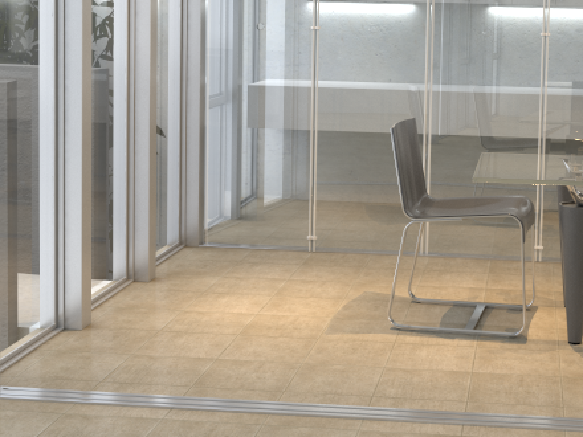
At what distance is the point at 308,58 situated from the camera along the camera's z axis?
6832 mm

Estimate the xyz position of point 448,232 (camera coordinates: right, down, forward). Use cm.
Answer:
(92, 8, 689)

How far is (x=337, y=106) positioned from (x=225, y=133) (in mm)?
696

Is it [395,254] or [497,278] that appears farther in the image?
[395,254]

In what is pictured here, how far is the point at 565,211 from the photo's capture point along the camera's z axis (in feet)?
16.5

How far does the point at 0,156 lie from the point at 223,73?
2.43 meters

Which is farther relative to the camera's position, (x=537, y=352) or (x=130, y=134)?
(x=130, y=134)

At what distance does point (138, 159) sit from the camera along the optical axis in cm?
619

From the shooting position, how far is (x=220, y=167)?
279 inches

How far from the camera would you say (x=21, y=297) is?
199 inches

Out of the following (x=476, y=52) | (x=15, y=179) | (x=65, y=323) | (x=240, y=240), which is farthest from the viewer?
(x=240, y=240)

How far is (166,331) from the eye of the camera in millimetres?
5384

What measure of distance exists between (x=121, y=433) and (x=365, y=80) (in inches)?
126

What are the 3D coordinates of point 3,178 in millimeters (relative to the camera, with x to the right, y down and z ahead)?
(-1126, -166, 4797)

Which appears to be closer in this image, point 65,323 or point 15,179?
point 15,179

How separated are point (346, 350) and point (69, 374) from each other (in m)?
1.13

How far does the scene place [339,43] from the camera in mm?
6786

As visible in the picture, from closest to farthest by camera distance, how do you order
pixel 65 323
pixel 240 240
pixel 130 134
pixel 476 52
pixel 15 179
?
pixel 15 179 → pixel 65 323 → pixel 130 134 → pixel 476 52 → pixel 240 240

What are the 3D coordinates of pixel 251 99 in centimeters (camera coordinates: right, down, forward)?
(-24, -70, 697)

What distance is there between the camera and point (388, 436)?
4100mm

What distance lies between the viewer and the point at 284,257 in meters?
6.89

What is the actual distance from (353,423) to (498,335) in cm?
127

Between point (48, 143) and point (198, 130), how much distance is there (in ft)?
6.31
